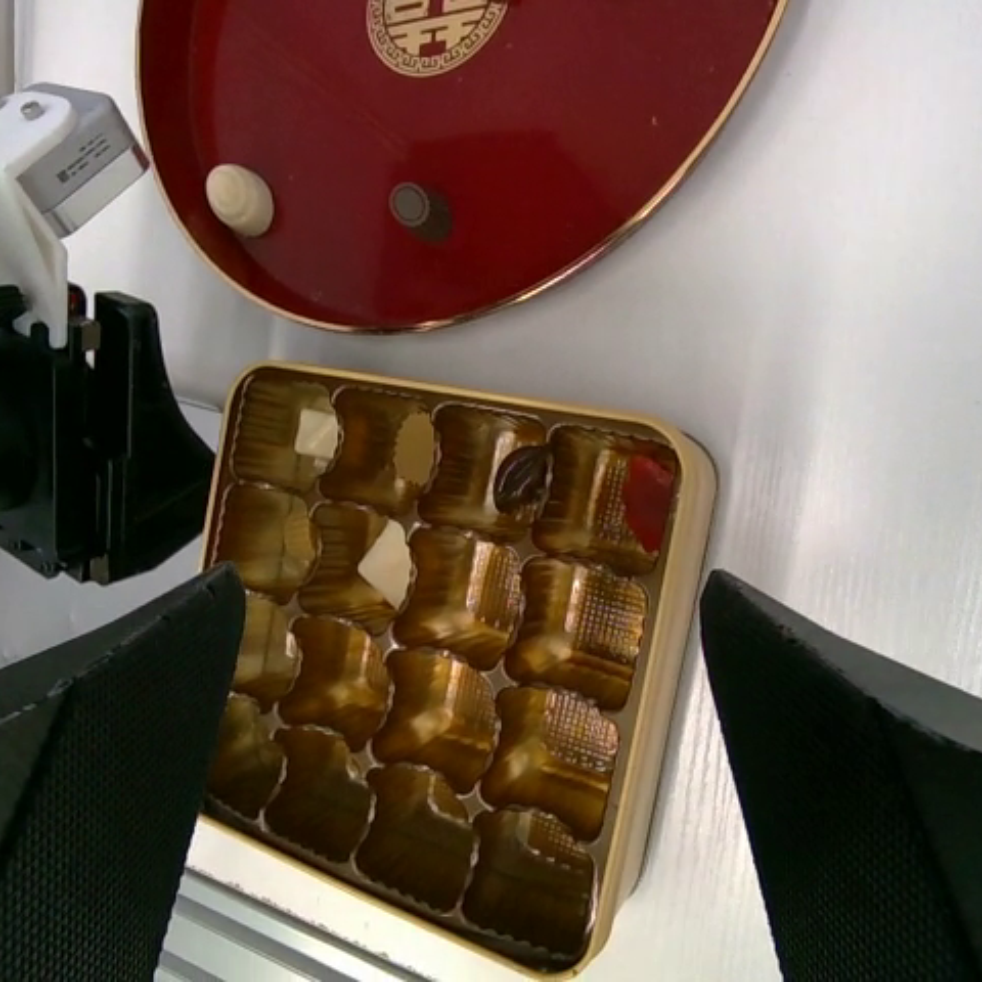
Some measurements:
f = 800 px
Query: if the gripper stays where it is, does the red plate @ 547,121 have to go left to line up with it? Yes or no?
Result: yes
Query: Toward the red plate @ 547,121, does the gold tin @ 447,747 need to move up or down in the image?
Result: up
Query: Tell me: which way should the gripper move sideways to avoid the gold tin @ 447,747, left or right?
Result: right
